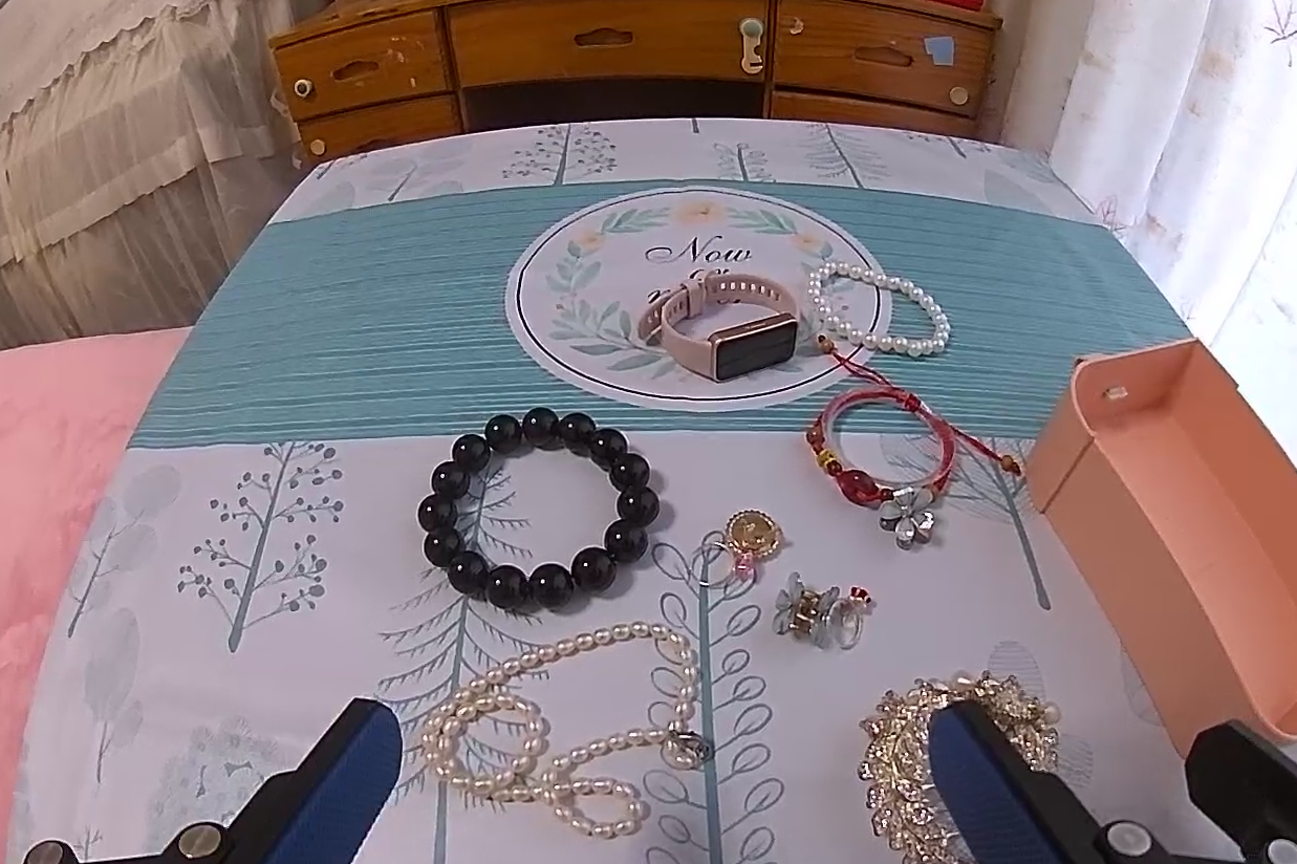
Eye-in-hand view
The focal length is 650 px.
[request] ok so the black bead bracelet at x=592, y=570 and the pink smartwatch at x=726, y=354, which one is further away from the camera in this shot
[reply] pink smartwatch
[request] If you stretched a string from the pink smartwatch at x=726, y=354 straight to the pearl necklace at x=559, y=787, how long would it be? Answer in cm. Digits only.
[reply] 18.3
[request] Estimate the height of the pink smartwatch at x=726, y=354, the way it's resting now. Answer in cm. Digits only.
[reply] 2.3
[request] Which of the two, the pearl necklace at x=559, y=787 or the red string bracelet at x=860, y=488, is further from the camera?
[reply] red string bracelet
